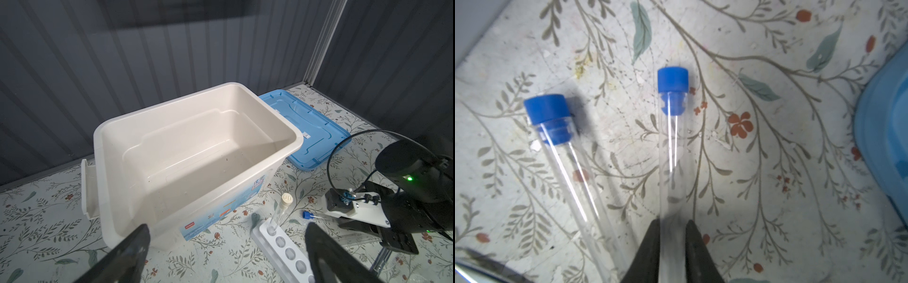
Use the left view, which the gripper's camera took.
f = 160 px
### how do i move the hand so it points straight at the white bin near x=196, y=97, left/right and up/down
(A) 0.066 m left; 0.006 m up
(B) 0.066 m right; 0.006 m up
(A)

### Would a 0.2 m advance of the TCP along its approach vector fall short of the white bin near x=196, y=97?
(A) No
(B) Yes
(B)

